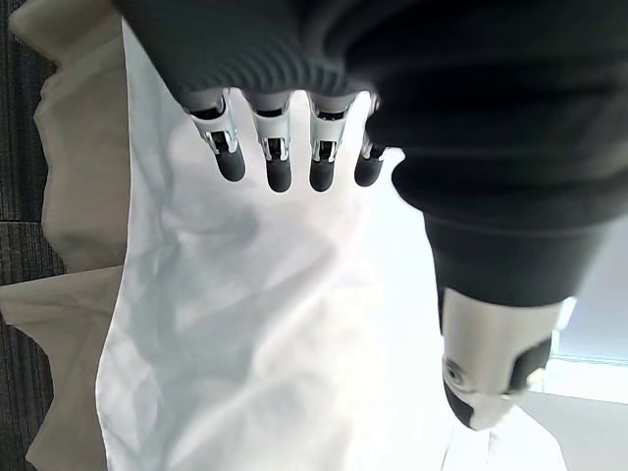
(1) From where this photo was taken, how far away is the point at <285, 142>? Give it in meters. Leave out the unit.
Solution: 0.148
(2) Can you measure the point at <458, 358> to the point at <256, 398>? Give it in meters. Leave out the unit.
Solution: 0.196
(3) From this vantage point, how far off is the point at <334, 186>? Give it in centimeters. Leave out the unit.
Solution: 22.8
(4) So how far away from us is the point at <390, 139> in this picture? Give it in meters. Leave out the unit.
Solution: 0.063
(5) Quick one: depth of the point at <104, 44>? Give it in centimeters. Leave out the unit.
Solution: 29.9
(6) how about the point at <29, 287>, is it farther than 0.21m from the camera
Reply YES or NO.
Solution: YES.
